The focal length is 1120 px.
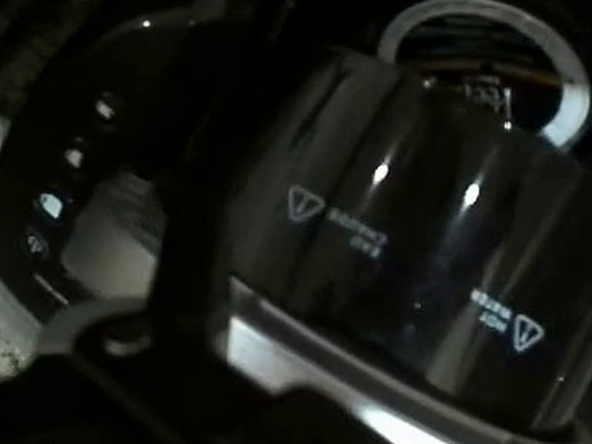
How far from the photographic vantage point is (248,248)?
0.220 m

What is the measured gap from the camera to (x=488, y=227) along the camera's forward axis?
0.721ft

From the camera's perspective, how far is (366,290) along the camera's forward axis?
215 mm

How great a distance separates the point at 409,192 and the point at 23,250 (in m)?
0.160

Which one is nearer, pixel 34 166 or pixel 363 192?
pixel 363 192

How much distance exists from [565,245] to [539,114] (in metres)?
0.045

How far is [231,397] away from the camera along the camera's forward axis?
0.103m

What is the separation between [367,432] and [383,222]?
0.407ft

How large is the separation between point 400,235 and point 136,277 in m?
0.051

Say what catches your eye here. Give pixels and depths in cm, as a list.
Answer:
- lid [412,242]: 21.7 cm
- white-ringed pod [484,69]: 25.8 cm

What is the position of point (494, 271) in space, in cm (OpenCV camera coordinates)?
(3.9, 0.9, 21.9)

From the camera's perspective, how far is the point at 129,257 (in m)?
0.216

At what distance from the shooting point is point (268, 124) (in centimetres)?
23.4

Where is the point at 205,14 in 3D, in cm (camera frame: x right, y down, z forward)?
(-2.4, -5.5, 29.5)

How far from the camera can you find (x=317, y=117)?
22.8 centimetres

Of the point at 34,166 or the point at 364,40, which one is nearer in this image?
the point at 364,40

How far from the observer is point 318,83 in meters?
0.232
